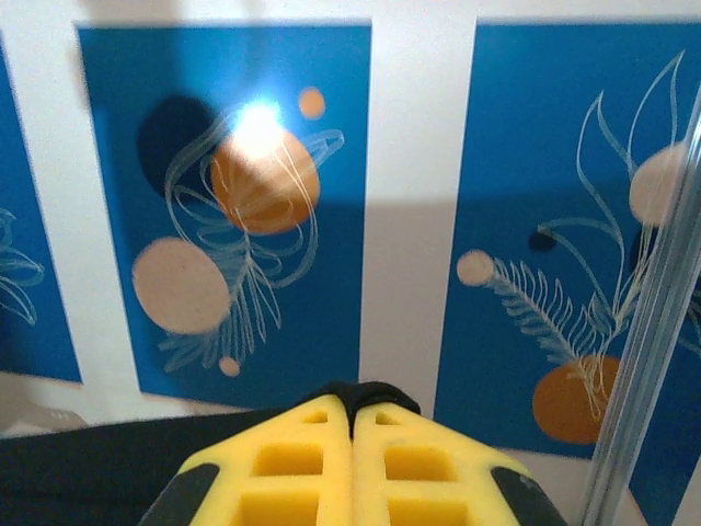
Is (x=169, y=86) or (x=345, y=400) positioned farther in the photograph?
(x=169, y=86)

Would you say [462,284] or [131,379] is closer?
[462,284]

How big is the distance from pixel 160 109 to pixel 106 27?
124mm

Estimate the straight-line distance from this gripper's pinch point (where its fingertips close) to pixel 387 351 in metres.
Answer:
0.592

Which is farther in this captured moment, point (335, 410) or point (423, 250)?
point (423, 250)

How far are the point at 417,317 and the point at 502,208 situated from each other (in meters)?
0.198

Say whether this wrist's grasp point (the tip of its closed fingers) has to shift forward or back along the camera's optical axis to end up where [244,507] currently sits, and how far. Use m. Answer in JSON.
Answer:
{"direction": "back", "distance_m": 0.035}

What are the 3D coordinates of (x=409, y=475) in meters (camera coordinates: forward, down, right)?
(0.073, 0.036, 0.010)

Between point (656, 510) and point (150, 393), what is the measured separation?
81.3 cm

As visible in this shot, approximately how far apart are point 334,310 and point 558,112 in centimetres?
40.5

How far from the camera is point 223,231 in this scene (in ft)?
2.153

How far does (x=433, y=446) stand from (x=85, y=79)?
73.2 cm

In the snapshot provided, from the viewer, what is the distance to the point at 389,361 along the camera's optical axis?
68.0cm

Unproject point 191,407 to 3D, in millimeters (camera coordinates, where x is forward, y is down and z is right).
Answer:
(793, 266, -291)

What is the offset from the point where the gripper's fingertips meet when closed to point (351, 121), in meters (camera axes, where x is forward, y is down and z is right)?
(0.473, -0.221, 0.002)

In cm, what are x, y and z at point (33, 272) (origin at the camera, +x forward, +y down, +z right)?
(75.3, 1.6, -55.7)

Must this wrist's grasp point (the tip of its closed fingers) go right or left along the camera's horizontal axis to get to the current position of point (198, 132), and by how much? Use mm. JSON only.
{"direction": "left", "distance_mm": 214}

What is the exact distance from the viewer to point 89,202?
683 millimetres

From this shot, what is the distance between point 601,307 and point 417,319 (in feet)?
0.830

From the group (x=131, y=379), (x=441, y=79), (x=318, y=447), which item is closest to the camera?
(x=318, y=447)

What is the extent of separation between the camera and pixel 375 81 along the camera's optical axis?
0.544m

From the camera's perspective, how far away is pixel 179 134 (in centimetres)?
61.6

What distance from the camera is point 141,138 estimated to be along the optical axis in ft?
2.064

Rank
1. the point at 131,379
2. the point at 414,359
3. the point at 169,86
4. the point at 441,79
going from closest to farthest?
the point at 441,79, the point at 169,86, the point at 414,359, the point at 131,379

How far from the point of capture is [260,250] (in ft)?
2.152

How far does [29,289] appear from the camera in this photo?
76.9 cm

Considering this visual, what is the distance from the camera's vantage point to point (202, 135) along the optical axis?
0.611 meters
